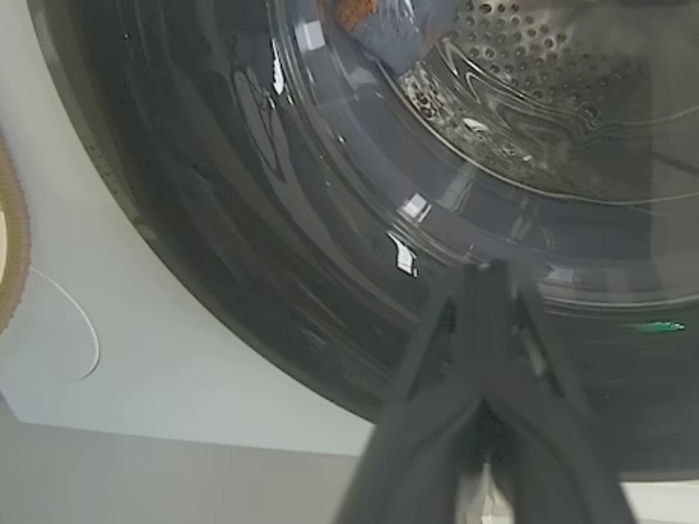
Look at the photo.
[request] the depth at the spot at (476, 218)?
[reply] Roughly 38.8 cm.
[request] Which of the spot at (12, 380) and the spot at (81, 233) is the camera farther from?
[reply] Looks like the spot at (12, 380).
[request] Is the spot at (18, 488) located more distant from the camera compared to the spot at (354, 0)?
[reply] yep
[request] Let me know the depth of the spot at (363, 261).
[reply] Estimated at 37.7 cm.
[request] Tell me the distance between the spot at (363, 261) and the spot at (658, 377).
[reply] It comes to 15.5 cm.
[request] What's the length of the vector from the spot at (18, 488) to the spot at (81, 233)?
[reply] Close to 26.5 cm.
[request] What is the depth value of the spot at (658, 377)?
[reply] It's about 35.0 cm away.
